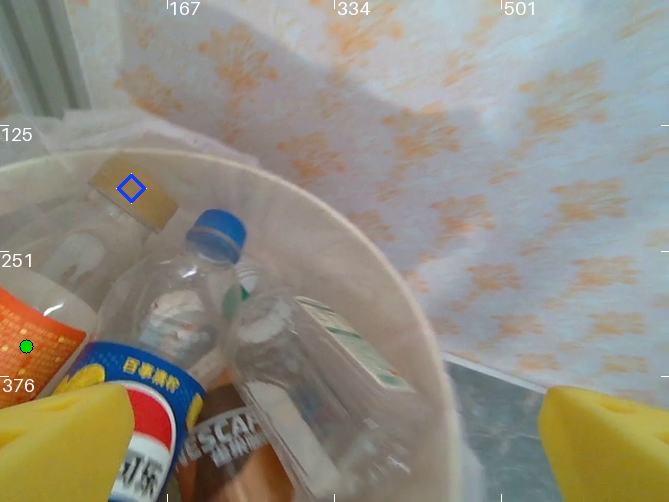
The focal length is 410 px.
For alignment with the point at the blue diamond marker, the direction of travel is left.
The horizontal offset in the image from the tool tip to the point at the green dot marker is 5.1 in to the left.
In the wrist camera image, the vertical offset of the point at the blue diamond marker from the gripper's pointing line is 0.3 in up.
